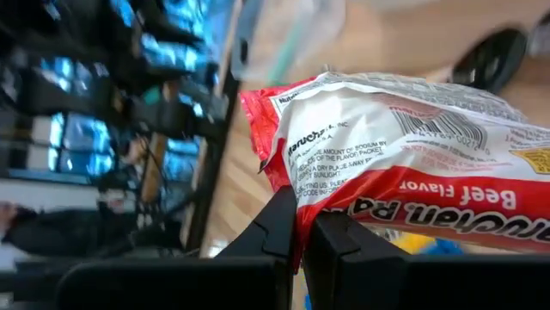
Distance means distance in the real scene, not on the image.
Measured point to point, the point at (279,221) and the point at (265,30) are 22.9 inches apart.
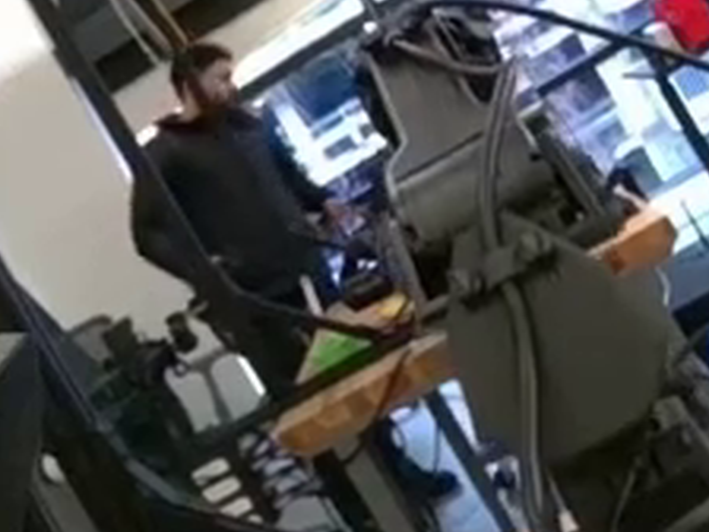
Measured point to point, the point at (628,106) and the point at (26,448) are 161.4 inches apart.
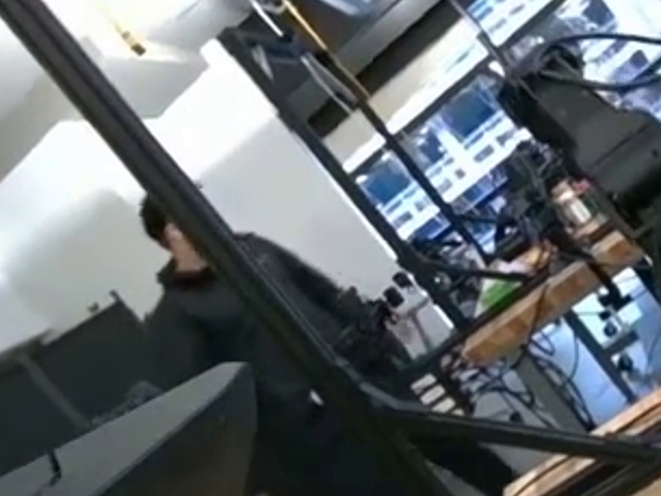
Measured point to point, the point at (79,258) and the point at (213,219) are 131.0 inches apart.
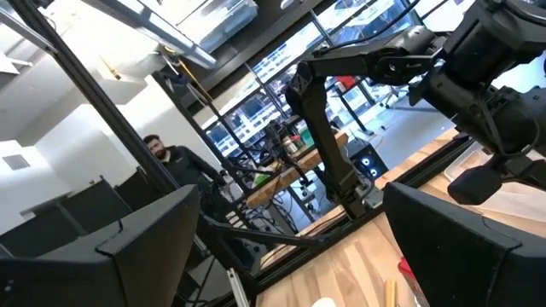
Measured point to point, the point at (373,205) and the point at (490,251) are 27.7 inches apart.
